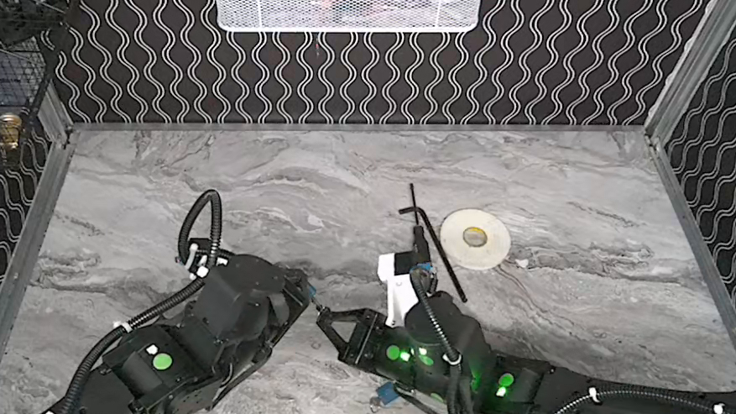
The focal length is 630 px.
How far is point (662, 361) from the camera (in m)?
0.93
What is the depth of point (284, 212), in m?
1.10
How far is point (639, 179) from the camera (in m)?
1.15
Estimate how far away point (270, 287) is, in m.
0.56
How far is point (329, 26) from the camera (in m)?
0.93
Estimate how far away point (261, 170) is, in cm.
115.8
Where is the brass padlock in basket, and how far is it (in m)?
(9, 121), 0.824 m
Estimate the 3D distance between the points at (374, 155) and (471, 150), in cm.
18.6
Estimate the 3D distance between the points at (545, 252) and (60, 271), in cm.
80.3
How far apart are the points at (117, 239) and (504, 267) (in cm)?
64.9
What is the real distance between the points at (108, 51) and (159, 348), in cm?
75.9
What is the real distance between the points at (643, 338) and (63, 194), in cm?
99.7
